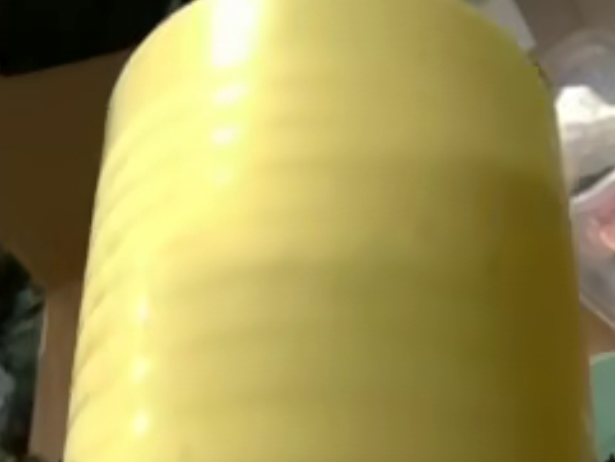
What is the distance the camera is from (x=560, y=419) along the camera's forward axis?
90 mm

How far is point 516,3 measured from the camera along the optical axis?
27.16 inches

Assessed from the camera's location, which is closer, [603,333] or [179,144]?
[179,144]

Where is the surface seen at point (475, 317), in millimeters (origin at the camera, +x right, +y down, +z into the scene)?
(18, 9, 88)

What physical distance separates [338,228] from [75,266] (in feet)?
3.11

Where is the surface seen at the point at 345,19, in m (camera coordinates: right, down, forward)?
(0.005, -0.025, 0.097)

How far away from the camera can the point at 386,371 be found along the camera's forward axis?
0.08m

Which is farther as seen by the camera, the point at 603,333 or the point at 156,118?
the point at 603,333

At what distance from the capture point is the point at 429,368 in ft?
0.27

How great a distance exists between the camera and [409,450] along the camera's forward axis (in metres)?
0.08

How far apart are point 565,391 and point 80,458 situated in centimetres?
5.4

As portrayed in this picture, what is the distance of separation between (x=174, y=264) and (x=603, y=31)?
66.6 cm

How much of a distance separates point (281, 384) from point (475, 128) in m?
0.04

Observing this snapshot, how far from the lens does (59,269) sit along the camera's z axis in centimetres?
99.2

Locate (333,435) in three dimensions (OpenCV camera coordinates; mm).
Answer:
(2, 19, 79)

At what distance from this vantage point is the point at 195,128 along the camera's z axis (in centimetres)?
9.7

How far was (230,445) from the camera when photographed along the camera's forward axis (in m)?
0.08

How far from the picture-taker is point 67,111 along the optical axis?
0.89 m
